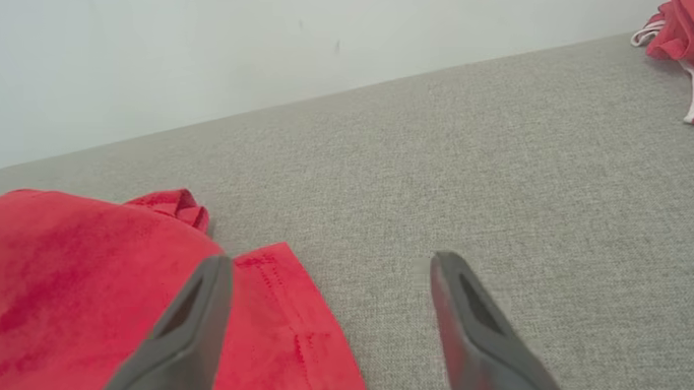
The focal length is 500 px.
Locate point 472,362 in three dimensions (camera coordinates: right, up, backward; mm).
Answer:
(21, -28, -81)

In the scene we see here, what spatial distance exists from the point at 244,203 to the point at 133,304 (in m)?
0.11

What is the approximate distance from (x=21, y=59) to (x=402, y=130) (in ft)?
1.91

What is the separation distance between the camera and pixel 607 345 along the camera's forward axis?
0.545 feet

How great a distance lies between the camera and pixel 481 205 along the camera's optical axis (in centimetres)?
24.6

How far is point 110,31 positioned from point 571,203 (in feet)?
1.98

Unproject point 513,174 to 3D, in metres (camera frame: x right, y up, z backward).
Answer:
(0.087, 0.010, -0.262)

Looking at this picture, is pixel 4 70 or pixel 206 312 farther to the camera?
pixel 4 70

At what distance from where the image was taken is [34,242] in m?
0.22

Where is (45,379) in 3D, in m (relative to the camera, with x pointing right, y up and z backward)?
(-0.120, -0.073, -0.189)

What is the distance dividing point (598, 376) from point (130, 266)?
0.19 m

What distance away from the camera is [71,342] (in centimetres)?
20.0

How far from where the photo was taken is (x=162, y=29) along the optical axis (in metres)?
0.63

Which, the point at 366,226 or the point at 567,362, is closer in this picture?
the point at 567,362

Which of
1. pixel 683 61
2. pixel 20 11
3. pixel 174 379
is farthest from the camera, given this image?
pixel 20 11

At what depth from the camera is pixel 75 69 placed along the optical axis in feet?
2.19

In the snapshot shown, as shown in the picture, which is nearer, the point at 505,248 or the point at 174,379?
the point at 174,379

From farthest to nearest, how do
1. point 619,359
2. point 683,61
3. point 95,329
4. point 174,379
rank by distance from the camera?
point 683,61 → point 95,329 → point 619,359 → point 174,379

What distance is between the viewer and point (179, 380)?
7.9cm

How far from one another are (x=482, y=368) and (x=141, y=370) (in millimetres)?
55

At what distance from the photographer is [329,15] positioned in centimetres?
60.0

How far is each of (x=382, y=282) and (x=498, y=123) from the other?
0.485ft

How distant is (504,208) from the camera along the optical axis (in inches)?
9.46
